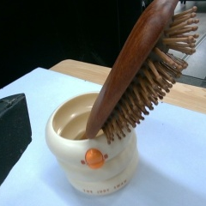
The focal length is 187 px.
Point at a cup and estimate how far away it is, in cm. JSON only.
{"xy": [93, 150], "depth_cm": 17.6}
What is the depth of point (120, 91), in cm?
11.9
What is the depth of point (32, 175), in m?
0.27
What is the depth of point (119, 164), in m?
0.21
